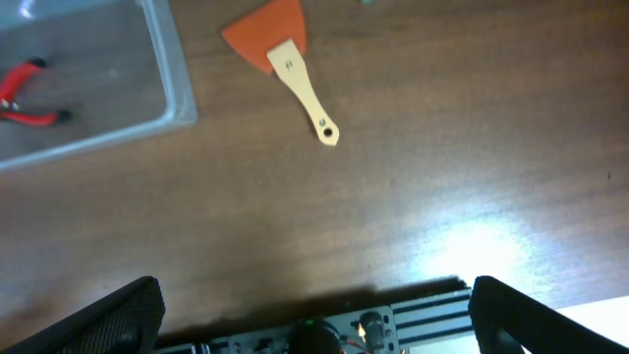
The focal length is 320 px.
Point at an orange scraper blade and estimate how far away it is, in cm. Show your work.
Location: (273, 25)
Edges: (241, 55), (303, 16)
Size in the image = √((303 − 241)² + (55 − 16)²) = 73 px
Actual size ≈ 8.5 cm
Distance from the camera = focal length × actual size / size in the image = 320 × 8.5 / 73 = 37.3 cm
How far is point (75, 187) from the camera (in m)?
0.391
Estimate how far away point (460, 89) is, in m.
0.386
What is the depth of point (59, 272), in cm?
39.9
